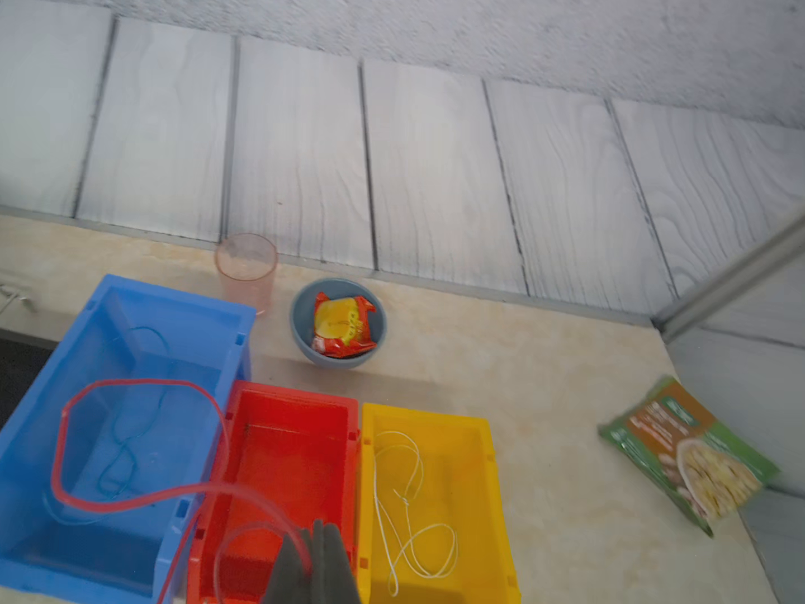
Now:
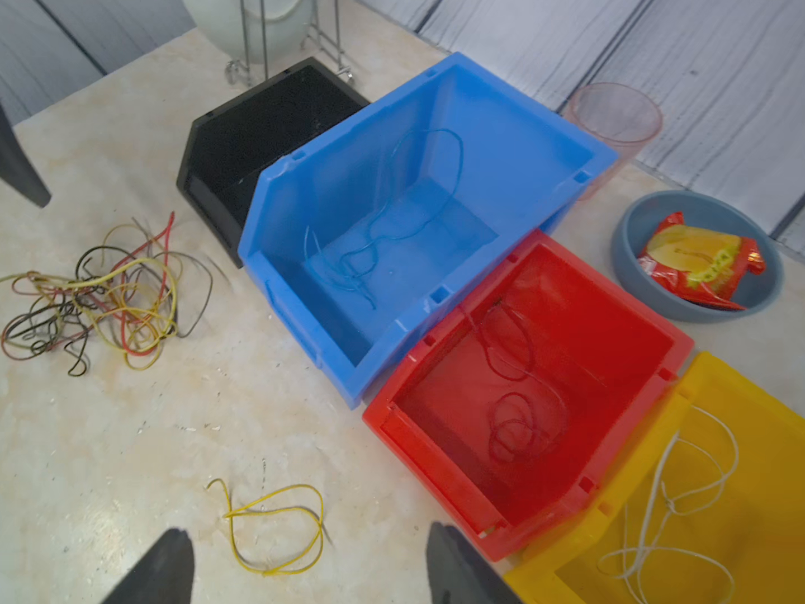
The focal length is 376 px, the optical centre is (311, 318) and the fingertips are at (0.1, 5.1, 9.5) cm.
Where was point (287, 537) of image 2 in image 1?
out of view
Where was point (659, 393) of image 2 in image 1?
[356, 451]
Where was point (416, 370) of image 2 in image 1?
[205, 560]
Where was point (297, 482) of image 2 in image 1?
out of view
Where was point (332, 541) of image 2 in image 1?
out of view
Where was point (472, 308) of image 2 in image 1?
[221, 478]
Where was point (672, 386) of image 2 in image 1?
[359, 441]
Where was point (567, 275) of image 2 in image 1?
[270, 402]
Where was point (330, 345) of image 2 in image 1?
[123, 597]
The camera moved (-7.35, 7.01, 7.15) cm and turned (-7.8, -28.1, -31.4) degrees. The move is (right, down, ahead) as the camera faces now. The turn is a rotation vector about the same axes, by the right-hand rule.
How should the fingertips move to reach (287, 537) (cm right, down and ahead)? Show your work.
Match in image 1: out of view, so can't triangulate
Depth ≈ 27.5 cm
Right of the camera ≈ -1.8 cm
Down from the camera ≈ 14.9 cm
Offset = (right, down, depth) - fingertips = (-1.8, 14.9, 27.5) - (0.1, 5.1, 9.5) = (-1.9, 9.8, 18.0) cm
If I closed now, would that point be between the fingertips? no
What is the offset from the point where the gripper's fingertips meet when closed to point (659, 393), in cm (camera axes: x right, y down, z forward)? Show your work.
Match in image 1: (356, 451)
Lens distortion: small
Corrected for the turn = (356, 451) rotated by (7.8, 28.1, 31.4) degrees = (477, 469)
Shift in x = 477 - 659 = -182 px
Pixels from centre = 477 - 311 = 166 px
Depth = (focal length · move right - pixels from centre · move ahead) / shift = (376 · (-7.35) - 166 · 7.15) / (-182) = (-2763.6 - 1186.9) / (-182) = -3950.5 / (-182) = 21.7 cm
Right of the camera ≈ 20.2 cm
Down from the camera ≈ 4.0 cm
Offset = (right, down, depth) - fingertips = (20.2, 4.0, 21.7) - (0.1, 5.1, 9.5) = (20.1, -1.1, 12.2) cm
If I closed now, would that point be between the fingertips? no
